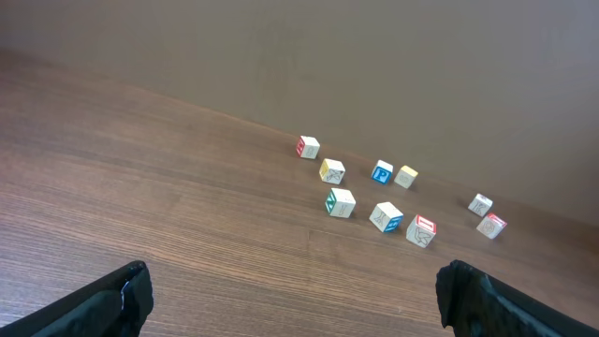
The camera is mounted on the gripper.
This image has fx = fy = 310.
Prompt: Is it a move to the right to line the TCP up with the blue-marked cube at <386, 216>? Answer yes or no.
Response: Yes

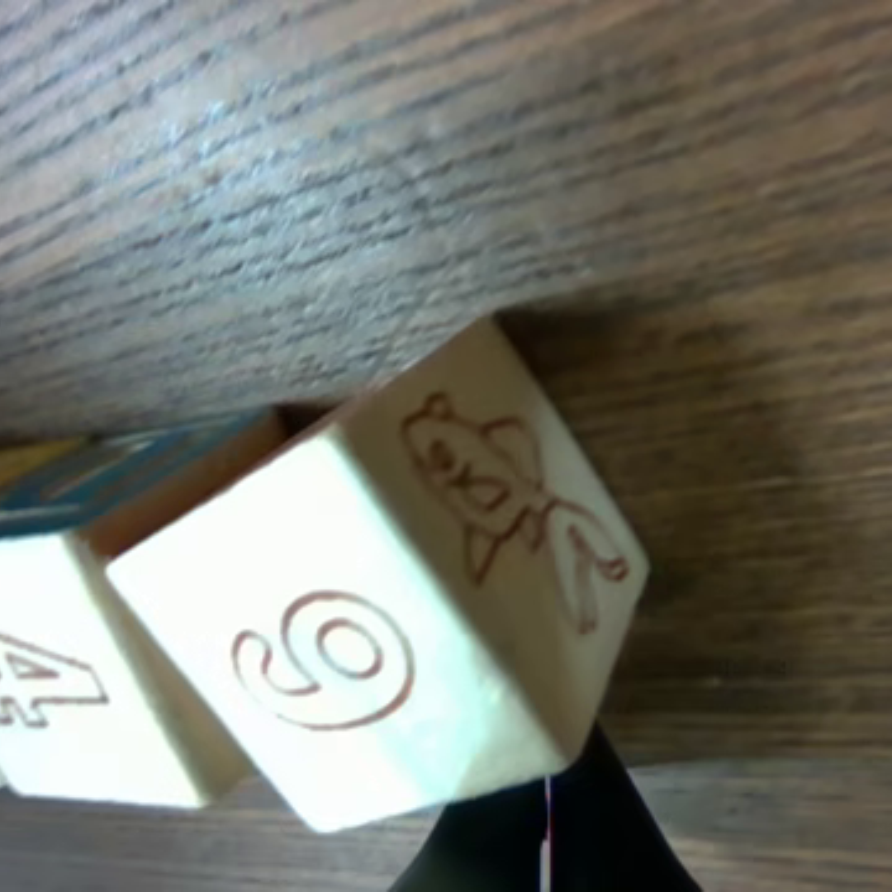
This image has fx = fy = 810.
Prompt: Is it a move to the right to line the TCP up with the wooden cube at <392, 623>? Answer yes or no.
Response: No

